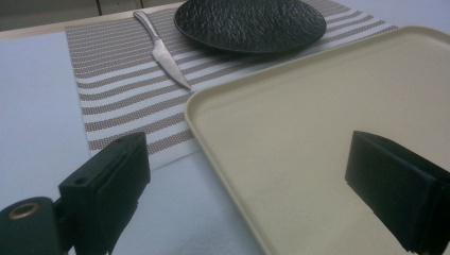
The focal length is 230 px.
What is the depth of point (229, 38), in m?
0.298
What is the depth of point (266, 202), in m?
0.157
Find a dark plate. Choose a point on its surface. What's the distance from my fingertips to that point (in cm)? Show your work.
Where the fingertips would meet: at (245, 140), depth ≈ 11.2 cm
Dark plate: at (238, 26), depth ≈ 32.6 cm
Forward = object depth - fingertip depth = 32.6 - 11.2 = 21.4 cm
Right of the fingertips ≈ 1.0 cm
Down from the fingertips ≈ -15.0 cm
Straight-line distance = √(forward² + right² + down²) = √(21.4² + 1.0² + (-15.0)²) = 26.2 cm
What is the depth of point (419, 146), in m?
0.192
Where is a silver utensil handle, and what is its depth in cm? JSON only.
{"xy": [139, 14], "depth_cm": 36.5}
